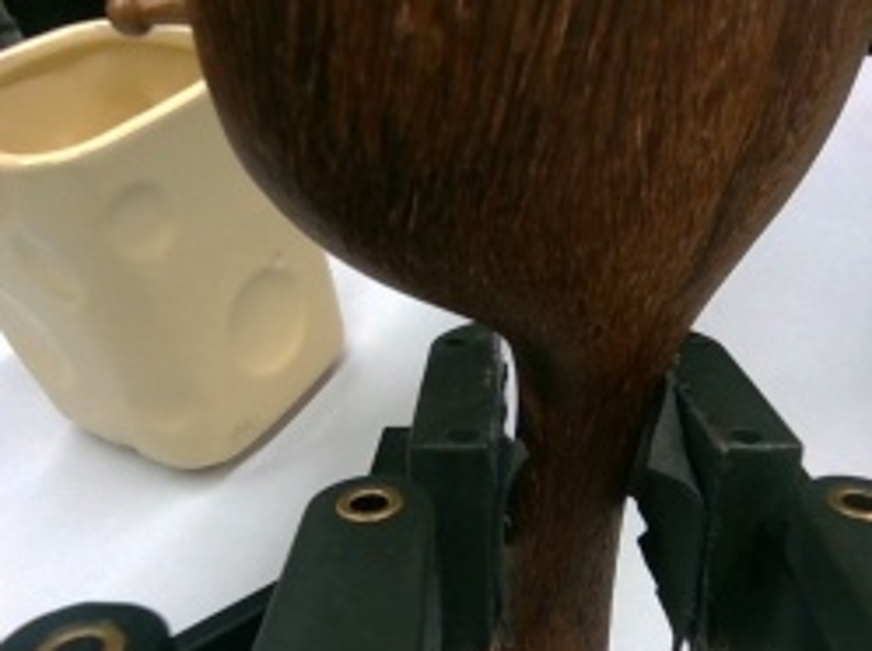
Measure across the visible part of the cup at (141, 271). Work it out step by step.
True size ≈ 13.3 cm
Edge pixels: (8, 50), (248, 449)
Apparent size = √((248 - 8)² + (449 - 50)²) = 466 px
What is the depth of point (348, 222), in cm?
7.3
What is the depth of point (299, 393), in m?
0.256
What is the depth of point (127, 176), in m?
0.177
